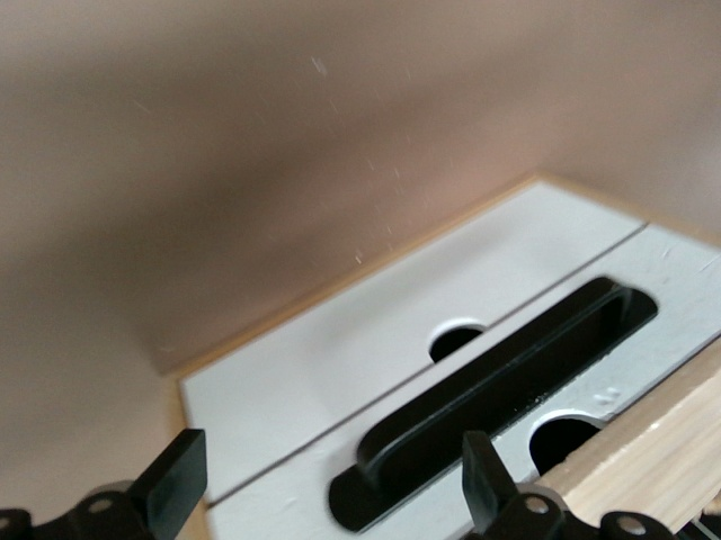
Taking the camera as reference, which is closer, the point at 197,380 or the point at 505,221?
the point at 197,380

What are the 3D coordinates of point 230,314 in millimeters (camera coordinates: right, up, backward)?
(-94, -28, -306)

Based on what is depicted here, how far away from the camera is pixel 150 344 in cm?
28.6

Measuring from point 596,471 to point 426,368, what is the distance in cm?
10.0

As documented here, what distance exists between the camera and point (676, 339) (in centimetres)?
23.4

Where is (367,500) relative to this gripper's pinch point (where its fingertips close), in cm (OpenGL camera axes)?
(1.2, -4.3, -3.9)

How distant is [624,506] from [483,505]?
147 millimetres

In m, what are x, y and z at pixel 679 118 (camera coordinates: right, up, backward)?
(0.338, 0.167, -0.462)

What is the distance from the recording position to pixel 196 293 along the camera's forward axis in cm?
28.6

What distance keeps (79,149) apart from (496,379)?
239 millimetres

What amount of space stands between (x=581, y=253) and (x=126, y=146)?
0.946 feet

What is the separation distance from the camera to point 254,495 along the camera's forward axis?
0.728 ft

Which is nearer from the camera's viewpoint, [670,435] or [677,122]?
[670,435]

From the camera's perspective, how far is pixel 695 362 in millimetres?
218

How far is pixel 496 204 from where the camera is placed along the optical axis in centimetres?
37.0

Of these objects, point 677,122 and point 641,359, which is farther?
point 677,122

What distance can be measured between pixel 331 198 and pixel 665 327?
216 mm

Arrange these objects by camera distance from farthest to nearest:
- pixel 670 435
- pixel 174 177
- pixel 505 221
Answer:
pixel 505 221
pixel 174 177
pixel 670 435

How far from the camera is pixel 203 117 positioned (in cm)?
24.0

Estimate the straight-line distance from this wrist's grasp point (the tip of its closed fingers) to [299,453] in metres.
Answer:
0.082

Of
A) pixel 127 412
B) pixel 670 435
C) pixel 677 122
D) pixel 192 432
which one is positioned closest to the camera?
pixel 192 432

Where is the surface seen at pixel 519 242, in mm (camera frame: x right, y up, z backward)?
(116, 24, -325)

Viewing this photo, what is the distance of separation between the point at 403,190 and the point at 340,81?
0.309 feet

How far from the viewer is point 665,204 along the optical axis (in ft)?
1.726

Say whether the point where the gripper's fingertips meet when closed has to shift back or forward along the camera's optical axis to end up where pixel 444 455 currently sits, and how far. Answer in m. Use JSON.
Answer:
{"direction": "forward", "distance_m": 0.045}

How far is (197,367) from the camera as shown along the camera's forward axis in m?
0.309

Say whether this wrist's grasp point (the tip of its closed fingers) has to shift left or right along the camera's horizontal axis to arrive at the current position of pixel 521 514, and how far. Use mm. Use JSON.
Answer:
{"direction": "right", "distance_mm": 47}
